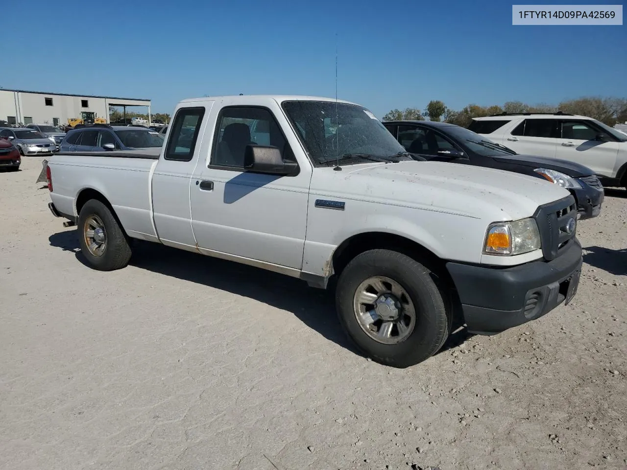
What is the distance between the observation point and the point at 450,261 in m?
3.39

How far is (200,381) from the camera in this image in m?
3.59

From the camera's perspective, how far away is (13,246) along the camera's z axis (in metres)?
7.45

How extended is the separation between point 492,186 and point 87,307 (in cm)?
387

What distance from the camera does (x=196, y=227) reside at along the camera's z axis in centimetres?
485

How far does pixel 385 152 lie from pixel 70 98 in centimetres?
6653

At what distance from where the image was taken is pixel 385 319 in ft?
12.3

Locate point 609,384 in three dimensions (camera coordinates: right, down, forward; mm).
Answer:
(2048, 1037, 3525)

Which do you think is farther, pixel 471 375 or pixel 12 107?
pixel 12 107

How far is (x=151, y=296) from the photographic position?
5246mm

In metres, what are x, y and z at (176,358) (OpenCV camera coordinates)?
(-1.05, 0.95, 3.91)

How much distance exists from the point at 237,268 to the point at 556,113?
9.75 meters

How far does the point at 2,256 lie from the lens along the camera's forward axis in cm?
689

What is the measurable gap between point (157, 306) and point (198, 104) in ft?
6.64

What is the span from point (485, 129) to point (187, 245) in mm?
9367

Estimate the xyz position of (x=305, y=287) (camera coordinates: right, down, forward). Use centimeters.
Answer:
(-9, 58, 562)

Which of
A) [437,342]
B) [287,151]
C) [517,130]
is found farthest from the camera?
[517,130]

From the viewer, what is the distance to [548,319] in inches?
183

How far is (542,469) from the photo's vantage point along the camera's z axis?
2715 mm

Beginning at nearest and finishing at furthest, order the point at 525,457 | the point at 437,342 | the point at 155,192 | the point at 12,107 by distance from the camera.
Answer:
1. the point at 525,457
2. the point at 437,342
3. the point at 155,192
4. the point at 12,107

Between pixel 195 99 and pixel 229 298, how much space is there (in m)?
2.03

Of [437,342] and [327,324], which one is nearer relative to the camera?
[437,342]

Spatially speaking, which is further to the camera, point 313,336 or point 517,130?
point 517,130
